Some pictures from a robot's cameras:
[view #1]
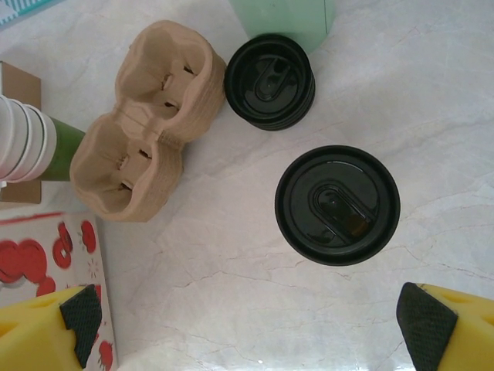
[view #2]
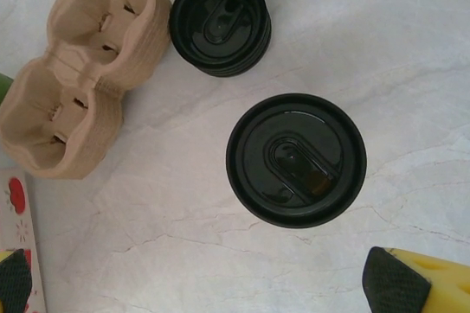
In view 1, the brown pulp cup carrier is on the left.
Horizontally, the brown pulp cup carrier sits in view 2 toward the left.
